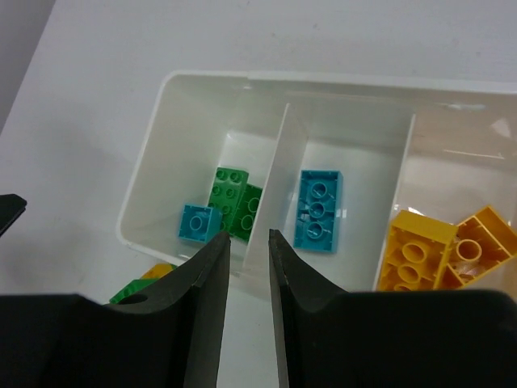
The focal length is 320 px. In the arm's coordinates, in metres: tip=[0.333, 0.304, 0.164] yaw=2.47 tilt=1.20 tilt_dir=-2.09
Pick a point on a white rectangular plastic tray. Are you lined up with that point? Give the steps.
White rectangular plastic tray: pixel (442, 145)
Going straight down, the gripper lands at: (316, 262)
Offset right in the image ≈ 0.104 m
Offset up in the image ≈ 0.075 m
Image right, in the arm's axes = (cos(yaw), sin(yaw)) = (cos(2.47), sin(2.47)) = (-0.783, 0.622)
Image up, in the arm's axes = (-sin(yaw), cos(yaw)) = (-0.622, -0.783)
Move = offset right × image right + offset up × image up = 0.104 × (-0.783, 0.622) + 0.075 × (-0.622, -0.783) = (-0.128, 0.006) m
New position = tip + move = (0.333, 0.304) + (-0.128, 0.006) = (0.205, 0.310) m
Distance to move = √((-0.128)² + 0.006²) = 0.128 m
Lined up (within 0.02 m)? 0.128 ≥ 0.02, so no
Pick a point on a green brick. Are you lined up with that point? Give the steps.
Green brick: pixel (230, 181)
Going straight down, the gripper lands at: (316, 262)
Offset right in the image ≈ -0.074 m
Offset up in the image ≈ 0.078 m
Image right, in the arm's axes = (cos(yaw), sin(yaw)) = (cos(2.47), sin(2.47)) = (-0.783, 0.622)
Image up, in the arm's axes = (-sin(yaw), cos(yaw)) = (-0.622, -0.783)
Move = offset right × image right + offset up × image up = -0.074 × (-0.783, 0.622) + 0.078 × (-0.622, -0.783) = (0.009, -0.107) m
New position = tip + move = (0.333, 0.304) + (0.009, -0.107) = (0.342, 0.197) m
Distance to move = √(0.009² + (-0.107)²) = 0.107 m
Lined up (within 0.02 m)? 0.107 ≥ 0.02, so no
